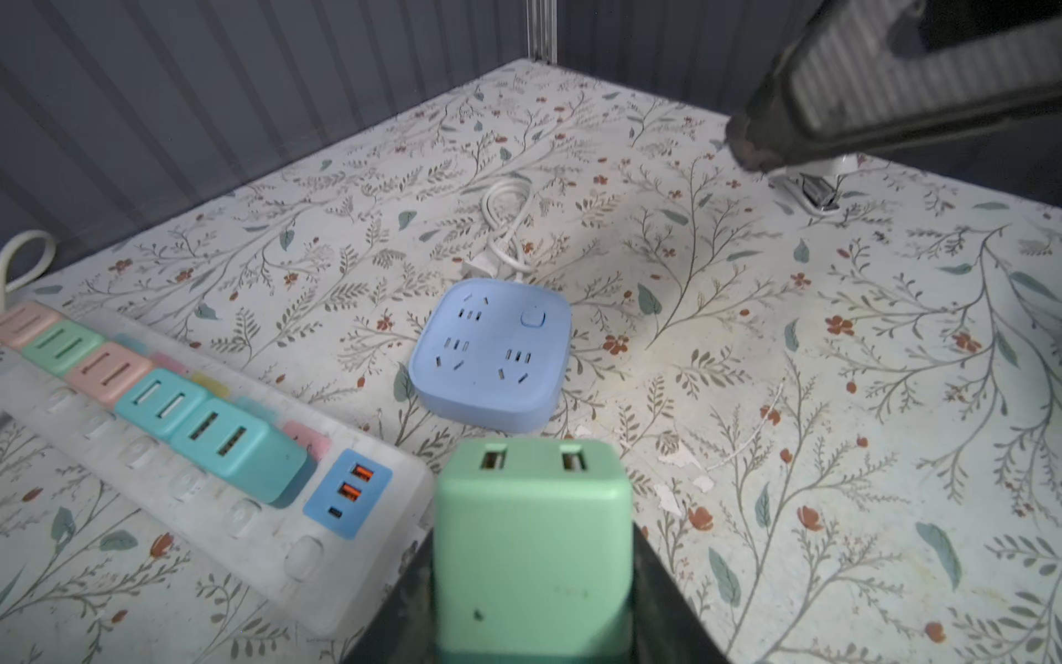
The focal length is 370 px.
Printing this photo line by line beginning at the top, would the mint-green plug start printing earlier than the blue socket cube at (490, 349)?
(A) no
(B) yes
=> A
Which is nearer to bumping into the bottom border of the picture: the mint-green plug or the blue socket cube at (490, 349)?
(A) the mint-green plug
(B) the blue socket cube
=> A
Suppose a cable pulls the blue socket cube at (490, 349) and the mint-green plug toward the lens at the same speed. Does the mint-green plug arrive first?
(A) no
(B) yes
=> B
